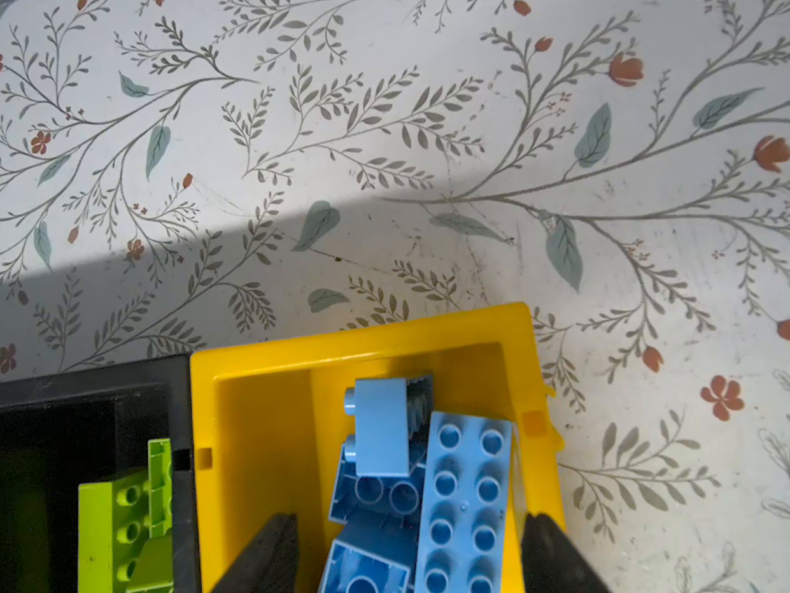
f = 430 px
To place the green brick at (112,502) at the yellow bin at (274,425), the robot would have to move it horizontally to the right in the image.
The gripper lines up with the blue brick at (468,441) by moving to the right.
